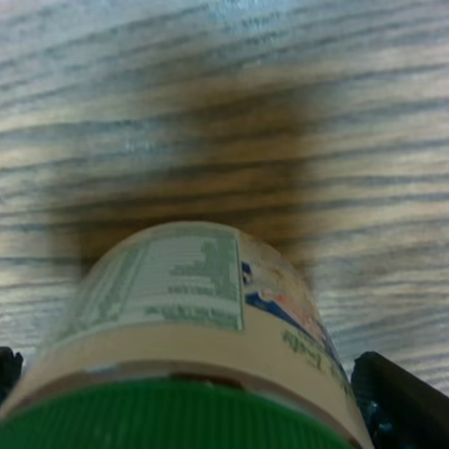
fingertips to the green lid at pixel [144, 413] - 1.8 in.
